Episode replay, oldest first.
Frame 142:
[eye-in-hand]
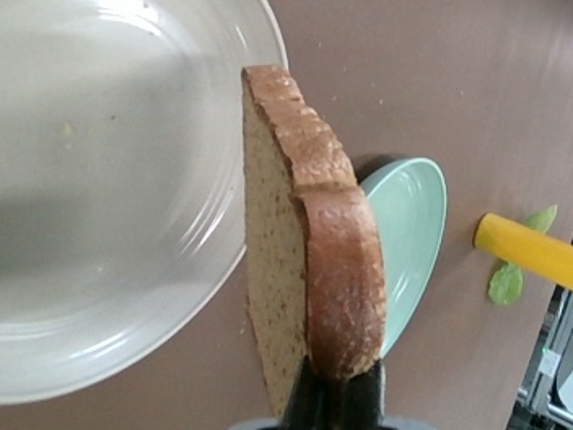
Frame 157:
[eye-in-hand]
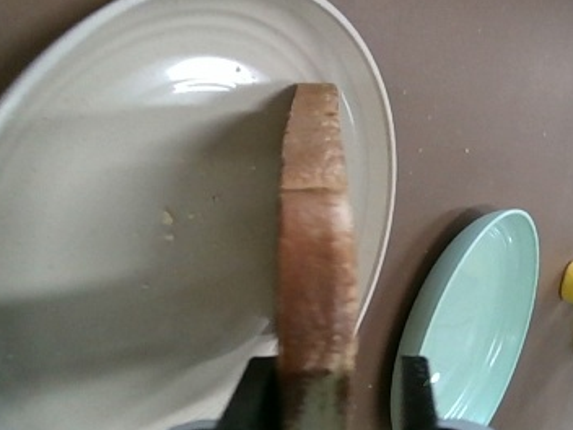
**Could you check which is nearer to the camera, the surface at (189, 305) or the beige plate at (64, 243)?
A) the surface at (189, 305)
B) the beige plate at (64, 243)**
B)

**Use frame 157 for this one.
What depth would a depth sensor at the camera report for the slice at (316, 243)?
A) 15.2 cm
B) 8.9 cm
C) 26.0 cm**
A)

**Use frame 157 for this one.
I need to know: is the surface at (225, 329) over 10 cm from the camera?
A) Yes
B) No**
A)

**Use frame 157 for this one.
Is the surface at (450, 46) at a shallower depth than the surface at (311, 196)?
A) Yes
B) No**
B)

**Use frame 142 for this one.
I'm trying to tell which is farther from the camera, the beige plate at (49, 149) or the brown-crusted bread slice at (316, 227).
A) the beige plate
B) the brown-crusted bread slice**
A)

